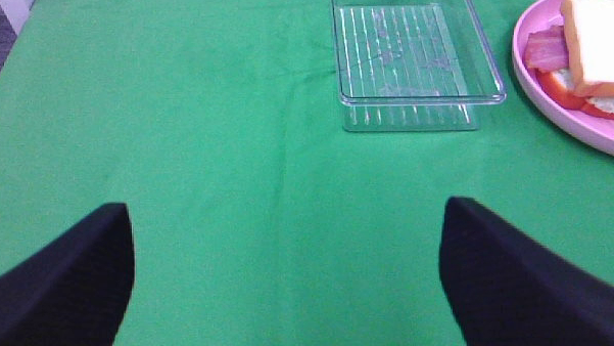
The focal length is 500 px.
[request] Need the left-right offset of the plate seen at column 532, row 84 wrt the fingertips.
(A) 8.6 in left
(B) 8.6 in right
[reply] B
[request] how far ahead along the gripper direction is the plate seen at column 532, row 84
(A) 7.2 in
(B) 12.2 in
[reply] B
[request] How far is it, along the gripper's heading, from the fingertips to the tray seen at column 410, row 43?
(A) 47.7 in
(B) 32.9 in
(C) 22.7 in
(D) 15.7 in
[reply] D
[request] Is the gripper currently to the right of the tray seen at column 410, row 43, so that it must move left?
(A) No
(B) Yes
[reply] A
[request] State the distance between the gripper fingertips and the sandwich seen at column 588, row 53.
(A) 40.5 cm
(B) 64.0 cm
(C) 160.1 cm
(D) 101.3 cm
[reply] A
